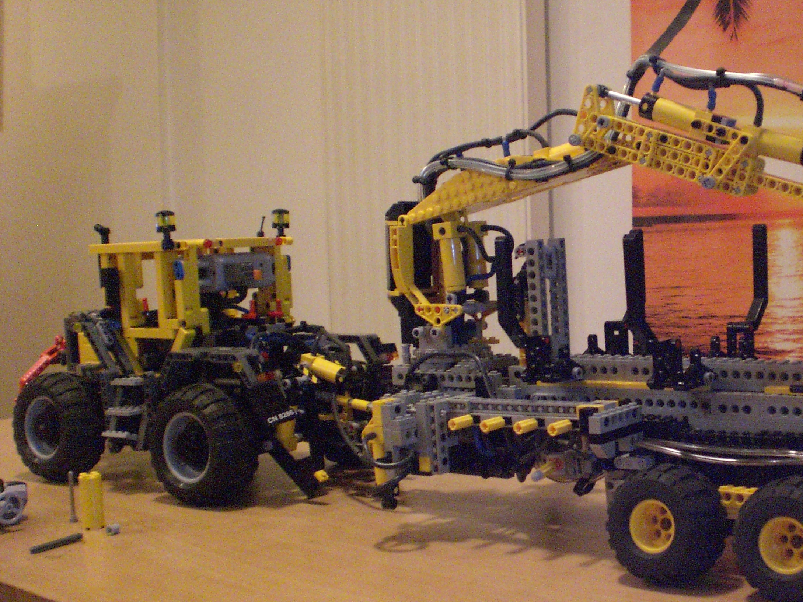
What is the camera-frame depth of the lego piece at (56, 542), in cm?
80.4
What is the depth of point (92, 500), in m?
0.846
